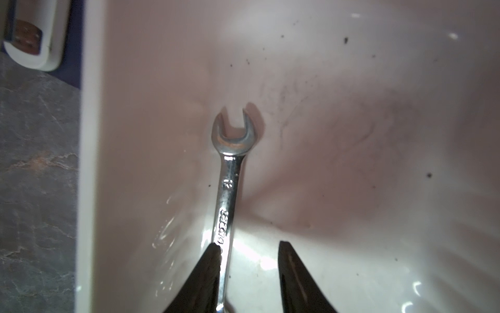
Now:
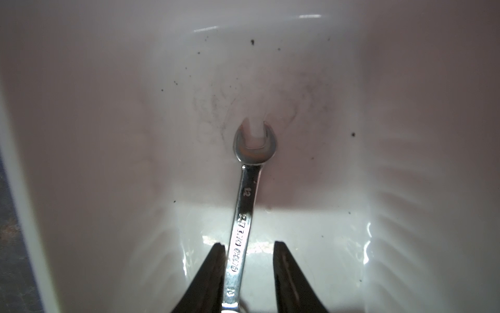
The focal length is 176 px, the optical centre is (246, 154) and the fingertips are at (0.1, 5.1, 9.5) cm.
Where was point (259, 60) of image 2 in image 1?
[347, 62]
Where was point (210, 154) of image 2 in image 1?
[262, 148]
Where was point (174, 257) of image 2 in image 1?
[192, 244]
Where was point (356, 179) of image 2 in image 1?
[418, 226]
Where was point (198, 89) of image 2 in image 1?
[270, 75]
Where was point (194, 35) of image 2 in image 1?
[285, 16]
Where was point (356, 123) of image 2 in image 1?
[437, 164]
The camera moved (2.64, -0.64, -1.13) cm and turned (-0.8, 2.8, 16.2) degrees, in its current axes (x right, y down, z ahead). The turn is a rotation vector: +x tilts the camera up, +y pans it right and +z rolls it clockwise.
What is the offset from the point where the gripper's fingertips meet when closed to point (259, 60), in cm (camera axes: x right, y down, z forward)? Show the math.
In image 1: (347, 62)
Lens distortion: small
Corrected for the turn = (347, 62) rotated by (0.8, -2.8, -16.2) degrees = (308, 38)
Shift in x = 308 - 259 = 49 px
Pixels from centre = 308 - 246 = 62 px
Depth = (focal length * move right - pixels from centre * move ahead) / shift = (176 * 2.64 - 62 * (-1.13)) / 49 = (464.64 - (-70.06)) / 49 = 534.7 / 49 = 10.9 cm
Right of the camera: about 0.8 cm
Down from the camera: about -5.5 cm
Offset = (right, down, depth) - fingertips = (0.8, -5.5, 10.9) - (0.1, 5.1, 9.5) = (0.7, -10.6, 1.4) cm
Would the fingertips close on that exact spot? no
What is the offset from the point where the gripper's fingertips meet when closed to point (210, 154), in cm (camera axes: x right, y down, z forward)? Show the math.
In image 1: (262, 148)
Lens distortion: small
Corrected for the turn = (262, 148) rotated by (0.8, -2.8, -16.2) degrees = (251, 143)
Shift in x = 251 - 210 = 41 px
Pixels from centre = 251 - 246 = 5 px
Depth = (focal length * move right - pixels from centre * move ahead) / shift = (176 * 2.64 - 5 * (-1.13)) / 41 = (464.64 - (-5.65)) / 41 = 470.29 / 41 = 11.5 cm
Right of the camera = (x - centre x) * depth / focal length = (210 - 246) * 11.5 / 176 = -2.4 cm
Down from the camera = (y - centre y) * depth / focal length = (154 - 154) * 11.5 / 176 = 0.0 cm
Offset = (right, down, depth) - fingertips = (-2.4, 0.0, 11.5) - (0.1, 5.1, 9.5) = (-2.5, -5.1, 2.0) cm
Would the fingertips close on that exact spot? no
